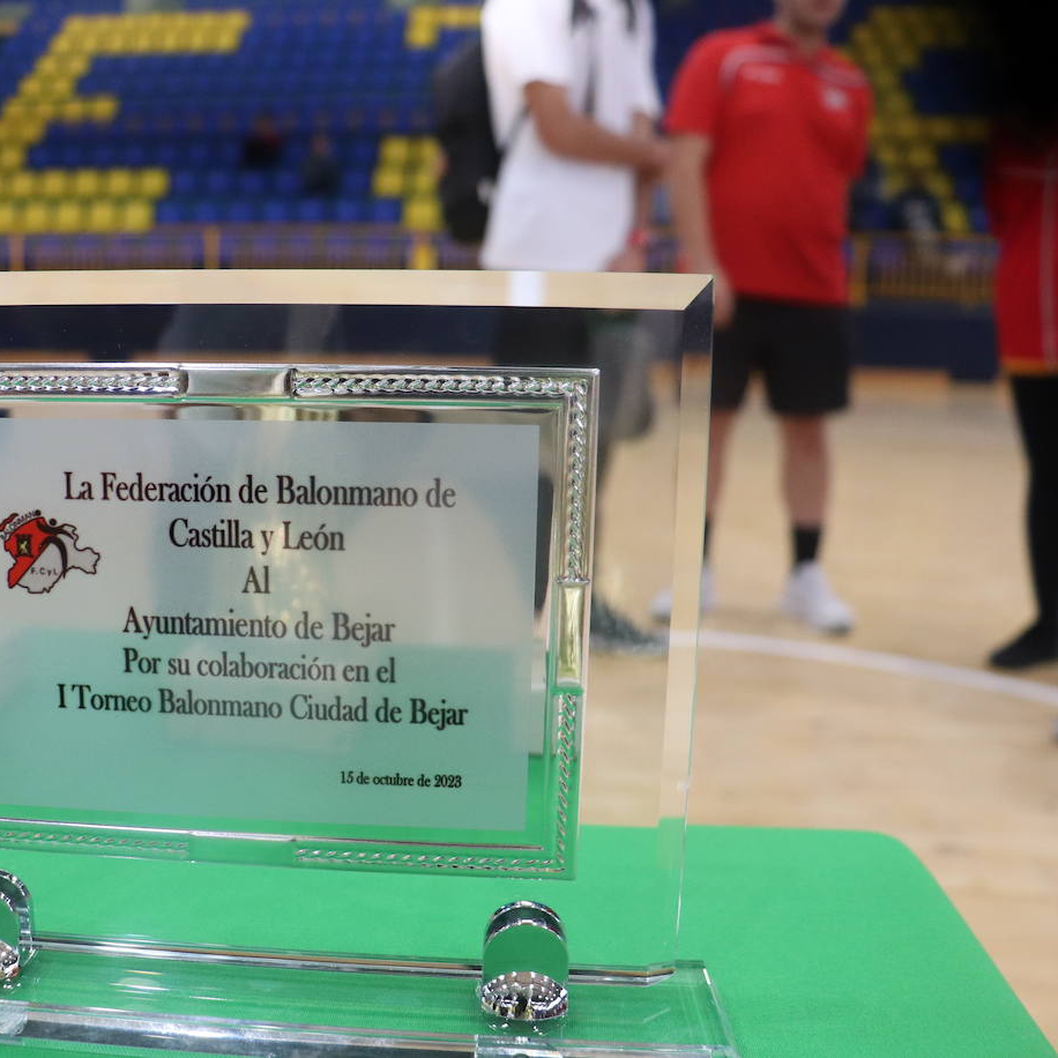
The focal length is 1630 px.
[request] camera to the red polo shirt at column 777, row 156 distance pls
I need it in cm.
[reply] 398.7 centimetres
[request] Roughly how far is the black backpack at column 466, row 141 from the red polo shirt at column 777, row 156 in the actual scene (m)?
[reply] 0.912 metres
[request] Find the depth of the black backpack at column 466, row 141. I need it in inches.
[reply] 139.2 inches
